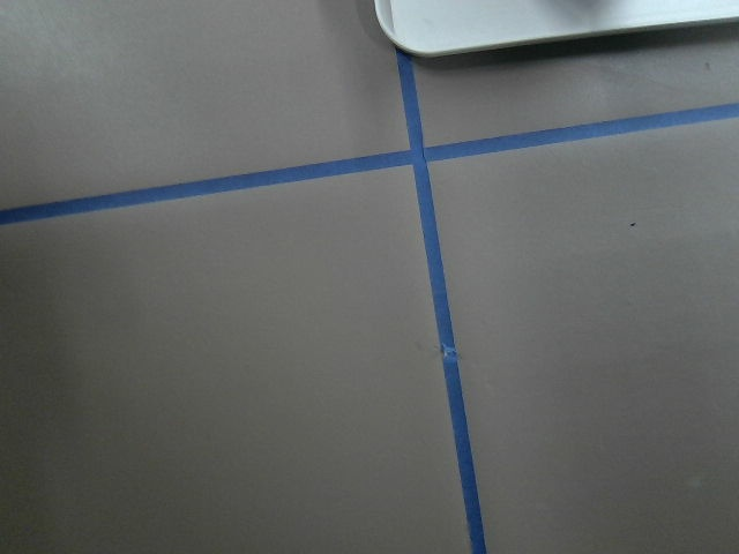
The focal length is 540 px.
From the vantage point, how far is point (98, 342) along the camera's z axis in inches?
14.22

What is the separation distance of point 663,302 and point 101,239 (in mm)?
382

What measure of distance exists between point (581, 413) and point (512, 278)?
10.2 cm

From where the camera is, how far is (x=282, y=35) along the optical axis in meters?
0.364

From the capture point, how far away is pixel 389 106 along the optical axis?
1.194 ft

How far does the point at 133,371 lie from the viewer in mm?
361

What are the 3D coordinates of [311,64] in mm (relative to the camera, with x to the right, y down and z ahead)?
(-40, -147, 364)

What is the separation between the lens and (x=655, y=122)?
364 mm

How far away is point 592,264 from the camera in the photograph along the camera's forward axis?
14.29 inches

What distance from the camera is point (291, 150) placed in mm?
363

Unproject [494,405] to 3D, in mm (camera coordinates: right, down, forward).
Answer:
(84, 85, 362)

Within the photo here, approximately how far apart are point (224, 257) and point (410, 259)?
0.125 m

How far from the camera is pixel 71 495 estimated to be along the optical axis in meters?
0.360

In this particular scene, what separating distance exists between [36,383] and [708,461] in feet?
1.497

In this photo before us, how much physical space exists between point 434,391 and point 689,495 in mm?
186

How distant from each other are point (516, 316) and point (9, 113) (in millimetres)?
370

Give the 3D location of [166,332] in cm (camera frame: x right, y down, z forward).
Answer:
(-13.7, 3.6, 36.1)

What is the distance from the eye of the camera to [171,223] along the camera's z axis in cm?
36.3
